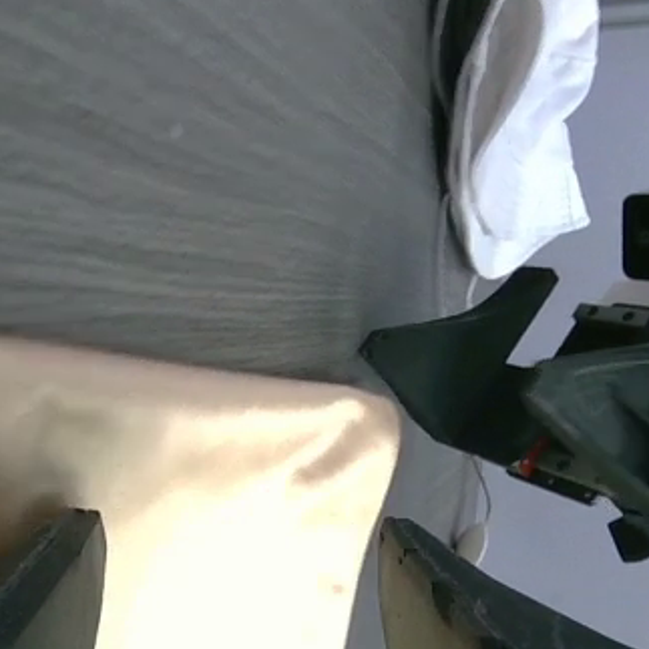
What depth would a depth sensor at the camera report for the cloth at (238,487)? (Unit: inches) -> 8.9 inches
